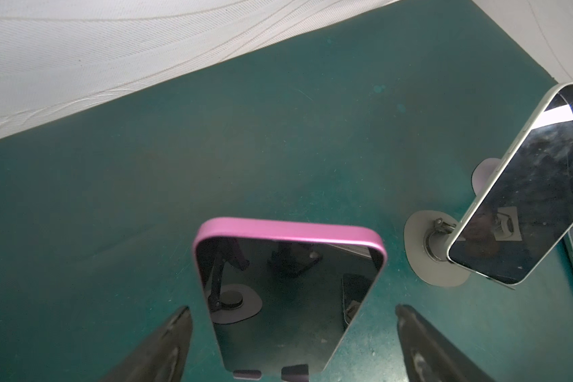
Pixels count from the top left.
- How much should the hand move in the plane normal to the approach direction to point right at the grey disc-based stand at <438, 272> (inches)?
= right by 6.4, down by 4.0
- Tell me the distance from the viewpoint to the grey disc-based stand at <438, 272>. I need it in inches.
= 10.0
